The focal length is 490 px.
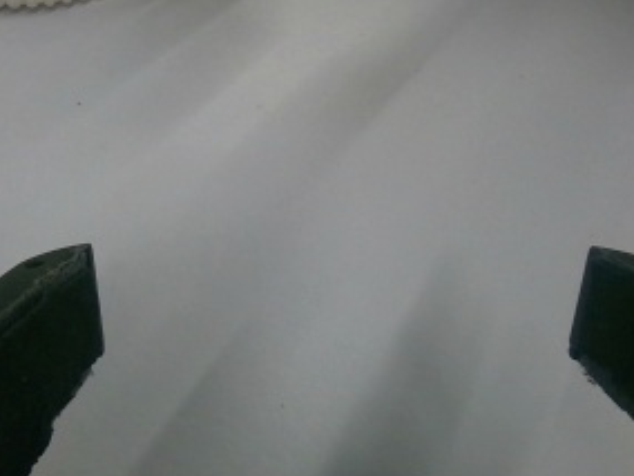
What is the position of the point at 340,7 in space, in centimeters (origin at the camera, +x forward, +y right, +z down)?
(23.3, 1.1, -11.1)

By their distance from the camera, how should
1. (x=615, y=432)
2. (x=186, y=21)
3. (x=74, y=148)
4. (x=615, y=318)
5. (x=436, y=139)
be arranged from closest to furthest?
(x=615, y=318) → (x=615, y=432) → (x=74, y=148) → (x=436, y=139) → (x=186, y=21)

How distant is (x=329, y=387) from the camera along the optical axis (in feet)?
0.436

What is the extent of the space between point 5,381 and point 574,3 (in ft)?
0.992

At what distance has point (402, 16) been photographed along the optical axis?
23.5cm

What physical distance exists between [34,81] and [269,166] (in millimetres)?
99

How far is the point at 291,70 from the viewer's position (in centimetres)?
20.3

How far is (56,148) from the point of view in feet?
0.541

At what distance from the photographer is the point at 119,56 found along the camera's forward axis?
0.638 feet

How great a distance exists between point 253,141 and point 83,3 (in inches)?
4.43

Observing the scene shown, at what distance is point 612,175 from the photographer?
0.192 metres

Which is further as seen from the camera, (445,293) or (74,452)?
(445,293)

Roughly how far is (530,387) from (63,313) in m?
0.124

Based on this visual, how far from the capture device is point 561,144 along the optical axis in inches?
7.82

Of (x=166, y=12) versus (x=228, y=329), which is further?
(x=166, y=12)

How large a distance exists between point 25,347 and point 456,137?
168 millimetres

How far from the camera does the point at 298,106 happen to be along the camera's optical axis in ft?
0.629

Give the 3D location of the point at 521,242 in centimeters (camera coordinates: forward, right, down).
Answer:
(16.9, 6.9, 0.1)

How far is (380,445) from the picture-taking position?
126 millimetres

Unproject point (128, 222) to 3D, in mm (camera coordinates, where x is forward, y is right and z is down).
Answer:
(153, -61, -5)

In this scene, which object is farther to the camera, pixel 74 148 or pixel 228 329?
pixel 74 148

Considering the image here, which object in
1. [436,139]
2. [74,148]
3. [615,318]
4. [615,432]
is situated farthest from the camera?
[436,139]

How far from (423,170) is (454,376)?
76 mm
